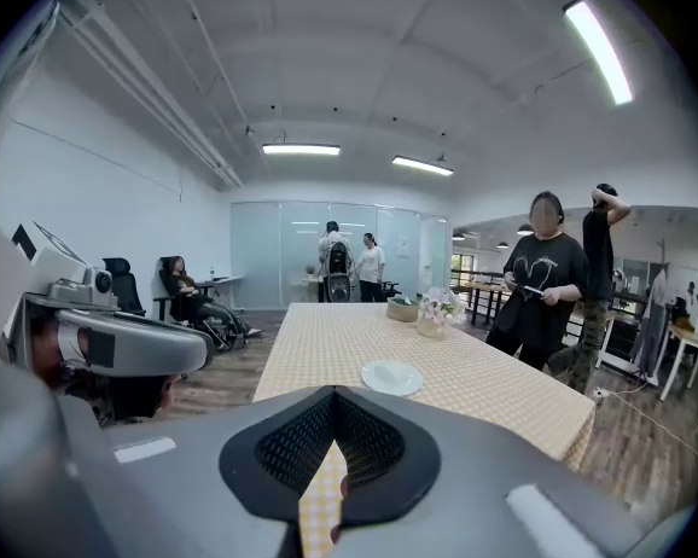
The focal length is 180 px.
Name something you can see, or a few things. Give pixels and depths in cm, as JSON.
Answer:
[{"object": "plate", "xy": [390, 376], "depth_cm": 42.6}]

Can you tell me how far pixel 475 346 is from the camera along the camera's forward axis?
59.5cm

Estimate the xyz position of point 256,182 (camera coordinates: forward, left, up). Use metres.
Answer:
(3.406, 1.935, 2.086)

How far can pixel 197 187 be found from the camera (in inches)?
94.34

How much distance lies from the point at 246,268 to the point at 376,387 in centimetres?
380.5

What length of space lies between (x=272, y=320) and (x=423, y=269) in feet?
12.113

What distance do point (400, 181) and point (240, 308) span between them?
465.3 centimetres

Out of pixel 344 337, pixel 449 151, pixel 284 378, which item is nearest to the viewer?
pixel 284 378

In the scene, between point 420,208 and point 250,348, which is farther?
point 420,208

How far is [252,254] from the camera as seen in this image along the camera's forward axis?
11.457 feet

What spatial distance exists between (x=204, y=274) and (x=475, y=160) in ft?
19.883

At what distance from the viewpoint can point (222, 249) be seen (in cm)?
324.3

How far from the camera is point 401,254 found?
427.7 cm

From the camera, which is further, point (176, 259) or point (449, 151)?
point (449, 151)

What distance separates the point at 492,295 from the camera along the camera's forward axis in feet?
9.382

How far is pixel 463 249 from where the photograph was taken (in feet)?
18.435

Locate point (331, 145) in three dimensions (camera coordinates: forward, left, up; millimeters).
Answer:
(2536, 245, 2105)

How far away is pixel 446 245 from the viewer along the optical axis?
4.559 metres
